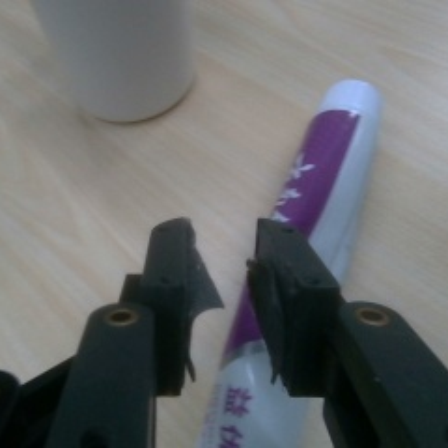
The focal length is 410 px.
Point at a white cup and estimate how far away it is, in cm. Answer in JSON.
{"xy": [116, 56], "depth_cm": 17.8}
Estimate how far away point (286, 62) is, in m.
0.229
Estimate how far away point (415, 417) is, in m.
0.050
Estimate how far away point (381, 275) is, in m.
0.158
